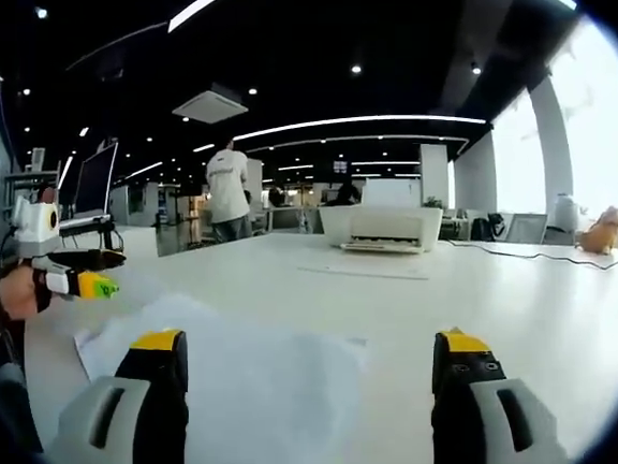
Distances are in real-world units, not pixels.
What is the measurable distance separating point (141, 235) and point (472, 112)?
532.5 cm

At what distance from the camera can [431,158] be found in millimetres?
4883

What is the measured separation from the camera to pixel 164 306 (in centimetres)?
27.9

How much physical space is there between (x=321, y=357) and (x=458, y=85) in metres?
3.946

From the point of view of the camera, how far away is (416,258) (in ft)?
1.965

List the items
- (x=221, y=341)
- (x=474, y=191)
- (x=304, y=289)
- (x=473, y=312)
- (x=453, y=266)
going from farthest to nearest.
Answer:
(x=474, y=191) → (x=453, y=266) → (x=304, y=289) → (x=473, y=312) → (x=221, y=341)

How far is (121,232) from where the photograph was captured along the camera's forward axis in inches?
57.96

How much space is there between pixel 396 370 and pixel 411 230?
2.044ft

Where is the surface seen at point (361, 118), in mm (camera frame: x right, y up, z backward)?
(985, 2152, -3836)

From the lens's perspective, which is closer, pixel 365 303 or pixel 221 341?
pixel 221 341

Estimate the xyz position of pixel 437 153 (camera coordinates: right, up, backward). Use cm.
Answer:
(324.8, 200.7, -482.9)

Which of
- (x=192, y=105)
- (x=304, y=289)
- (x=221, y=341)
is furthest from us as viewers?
(x=192, y=105)

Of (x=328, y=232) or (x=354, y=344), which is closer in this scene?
(x=354, y=344)

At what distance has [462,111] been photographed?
10.087ft

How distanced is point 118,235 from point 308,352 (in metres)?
0.843

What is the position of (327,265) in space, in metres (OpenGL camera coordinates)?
(0.046, -0.083, -0.549)

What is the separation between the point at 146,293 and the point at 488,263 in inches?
31.93

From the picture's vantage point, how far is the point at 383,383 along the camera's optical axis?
151 mm

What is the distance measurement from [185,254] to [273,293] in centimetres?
45.9

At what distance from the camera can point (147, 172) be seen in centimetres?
490.5

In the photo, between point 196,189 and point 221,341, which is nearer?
point 221,341

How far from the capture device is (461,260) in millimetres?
547

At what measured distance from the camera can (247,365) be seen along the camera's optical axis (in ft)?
0.582
